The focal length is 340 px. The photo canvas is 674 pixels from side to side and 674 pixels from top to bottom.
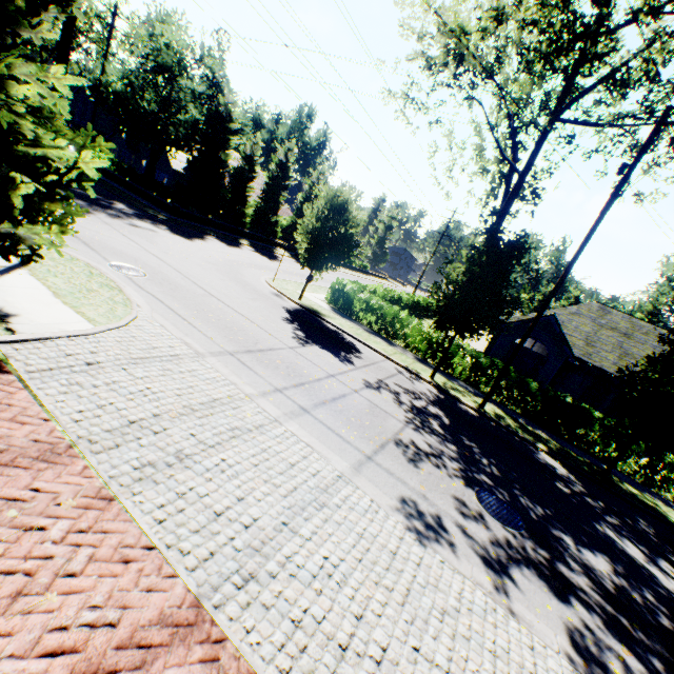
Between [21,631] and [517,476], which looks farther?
[517,476]

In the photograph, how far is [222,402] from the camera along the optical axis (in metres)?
6.83

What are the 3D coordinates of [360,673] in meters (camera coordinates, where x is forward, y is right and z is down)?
(3.53, 0.25, 3.52)

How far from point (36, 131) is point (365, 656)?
8534 millimetres

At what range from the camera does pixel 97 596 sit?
3.12 metres

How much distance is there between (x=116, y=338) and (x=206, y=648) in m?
6.18

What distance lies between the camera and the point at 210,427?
596cm

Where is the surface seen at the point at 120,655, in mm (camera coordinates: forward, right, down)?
(2818, -1810, 2664)

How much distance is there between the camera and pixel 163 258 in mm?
14781

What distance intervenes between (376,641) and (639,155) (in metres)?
15.7

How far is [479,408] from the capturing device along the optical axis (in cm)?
1412

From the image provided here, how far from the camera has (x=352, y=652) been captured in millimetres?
3672

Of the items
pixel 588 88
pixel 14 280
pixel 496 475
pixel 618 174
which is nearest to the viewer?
pixel 14 280

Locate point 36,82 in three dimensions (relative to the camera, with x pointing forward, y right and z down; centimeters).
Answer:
(521, -465, -394)

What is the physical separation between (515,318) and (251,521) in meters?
25.6

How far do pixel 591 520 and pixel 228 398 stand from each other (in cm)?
1011

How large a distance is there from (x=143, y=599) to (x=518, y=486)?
9.15 metres

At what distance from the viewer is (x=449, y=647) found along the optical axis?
415 cm

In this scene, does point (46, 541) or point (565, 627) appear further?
point (565, 627)

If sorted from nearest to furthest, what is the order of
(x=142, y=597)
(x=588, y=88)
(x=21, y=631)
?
1. (x=21, y=631)
2. (x=142, y=597)
3. (x=588, y=88)

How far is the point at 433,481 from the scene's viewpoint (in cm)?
753

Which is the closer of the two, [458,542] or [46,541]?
[46,541]

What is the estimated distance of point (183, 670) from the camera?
2939 mm
